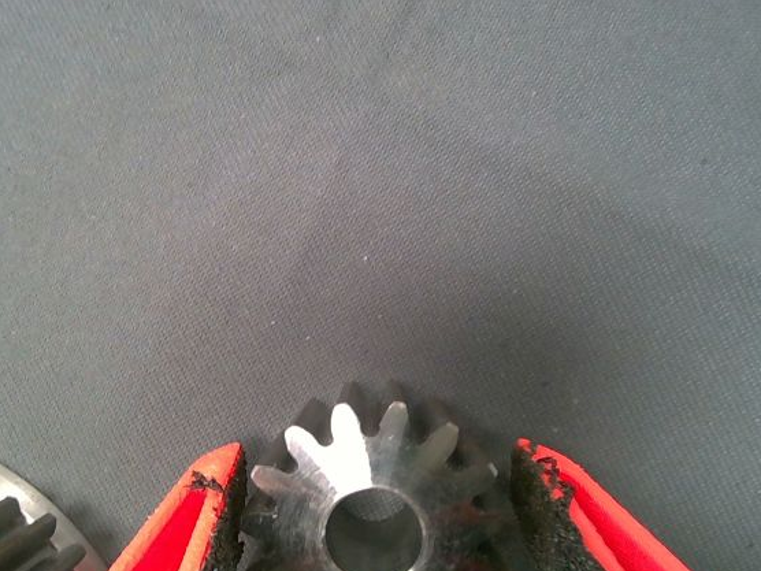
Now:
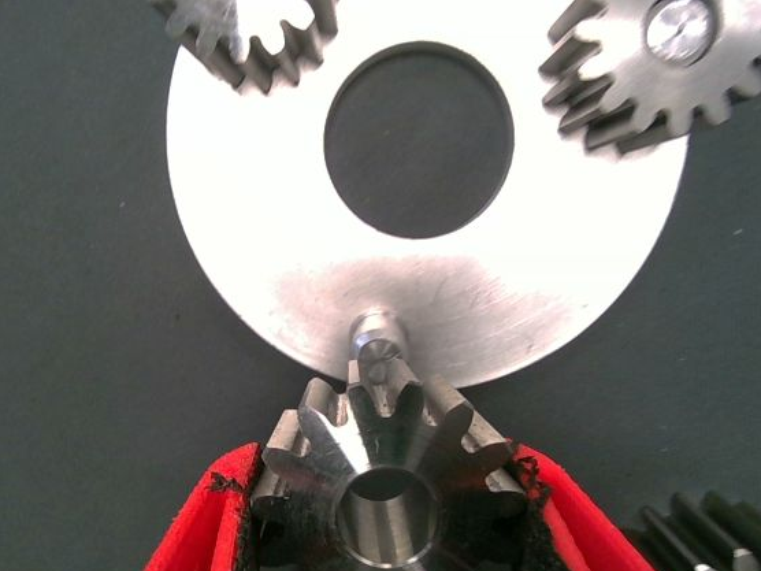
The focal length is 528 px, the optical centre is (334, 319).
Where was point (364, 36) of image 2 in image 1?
out of view
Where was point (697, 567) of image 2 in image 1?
out of view
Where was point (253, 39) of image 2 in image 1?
out of view
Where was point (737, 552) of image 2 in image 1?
out of view
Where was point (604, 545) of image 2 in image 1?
on the gripper
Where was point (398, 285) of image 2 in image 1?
out of view
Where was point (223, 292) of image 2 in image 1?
out of view
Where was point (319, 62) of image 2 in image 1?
out of view
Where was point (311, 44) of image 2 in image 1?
out of view
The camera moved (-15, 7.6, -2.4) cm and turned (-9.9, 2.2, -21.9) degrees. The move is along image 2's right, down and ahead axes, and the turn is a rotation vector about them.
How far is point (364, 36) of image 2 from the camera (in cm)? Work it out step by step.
Same point in image 1: out of view, so can't triangulate
Estimated depth ≈ 13.2 cm
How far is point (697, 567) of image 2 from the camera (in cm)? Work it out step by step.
Same point in image 1: out of view, so can't triangulate
Estimated depth ≈ 13.3 cm
